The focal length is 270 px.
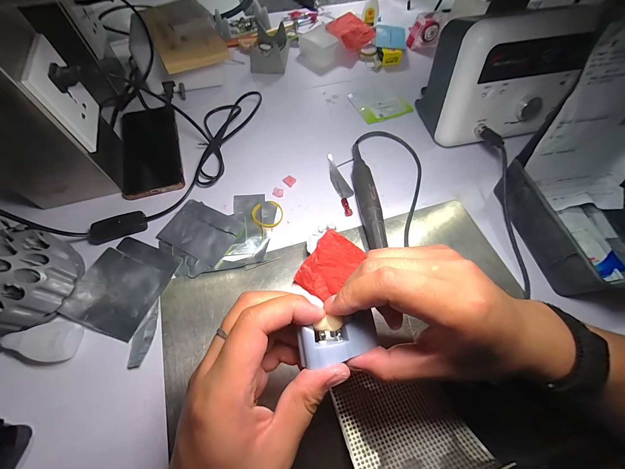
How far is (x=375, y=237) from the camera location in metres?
0.317

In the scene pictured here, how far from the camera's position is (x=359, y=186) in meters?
0.360

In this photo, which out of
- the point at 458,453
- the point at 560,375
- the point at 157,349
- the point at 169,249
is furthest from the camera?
the point at 169,249

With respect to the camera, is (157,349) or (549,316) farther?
(157,349)

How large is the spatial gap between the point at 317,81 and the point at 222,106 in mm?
183

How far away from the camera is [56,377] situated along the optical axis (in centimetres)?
25.9

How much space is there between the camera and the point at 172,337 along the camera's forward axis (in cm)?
28.0

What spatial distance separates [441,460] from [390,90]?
1.706 feet

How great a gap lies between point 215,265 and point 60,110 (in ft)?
0.728

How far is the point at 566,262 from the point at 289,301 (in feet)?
1.021

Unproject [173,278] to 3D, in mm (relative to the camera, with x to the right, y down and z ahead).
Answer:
(-162, 51, 309)

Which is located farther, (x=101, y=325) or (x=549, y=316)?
(x=101, y=325)

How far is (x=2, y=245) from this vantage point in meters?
0.252

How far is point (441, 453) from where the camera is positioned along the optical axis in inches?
8.14

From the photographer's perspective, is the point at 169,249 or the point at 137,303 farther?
the point at 169,249

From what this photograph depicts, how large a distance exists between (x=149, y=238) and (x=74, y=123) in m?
0.144

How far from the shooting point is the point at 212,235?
0.331 metres

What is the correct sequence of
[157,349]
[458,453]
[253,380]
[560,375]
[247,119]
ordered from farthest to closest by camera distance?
1. [247,119]
2. [157,349]
3. [458,453]
4. [560,375]
5. [253,380]

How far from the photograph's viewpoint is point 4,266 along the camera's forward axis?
0.247 m

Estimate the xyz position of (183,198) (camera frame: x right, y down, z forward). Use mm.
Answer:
(-176, -49, 361)

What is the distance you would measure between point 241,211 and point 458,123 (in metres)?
0.326

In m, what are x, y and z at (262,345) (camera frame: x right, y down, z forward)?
(-0.028, 0.062, 0.150)

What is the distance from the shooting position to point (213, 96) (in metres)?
0.472
